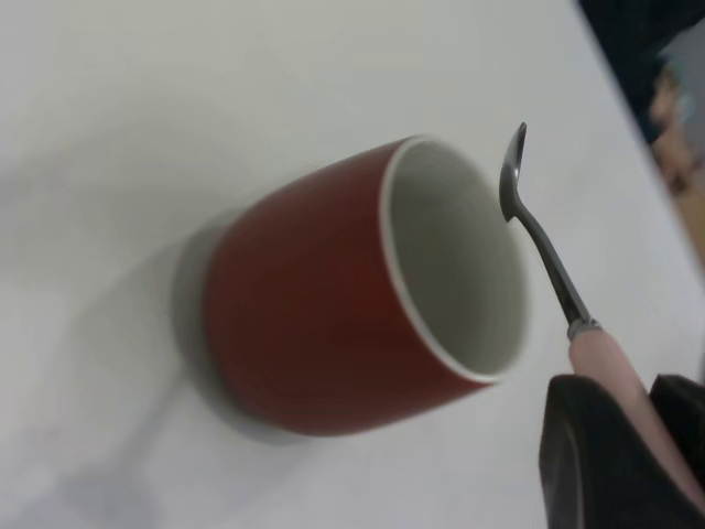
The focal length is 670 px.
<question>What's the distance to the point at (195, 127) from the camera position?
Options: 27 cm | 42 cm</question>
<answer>27 cm</answer>
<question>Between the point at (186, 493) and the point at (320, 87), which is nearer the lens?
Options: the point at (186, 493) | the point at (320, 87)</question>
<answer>the point at (186, 493)</answer>
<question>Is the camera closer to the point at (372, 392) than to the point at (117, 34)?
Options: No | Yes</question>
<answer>Yes</answer>
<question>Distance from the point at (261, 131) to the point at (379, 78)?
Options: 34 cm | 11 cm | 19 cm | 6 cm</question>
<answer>11 cm</answer>
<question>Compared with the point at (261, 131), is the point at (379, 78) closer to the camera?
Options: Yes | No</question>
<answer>No</answer>
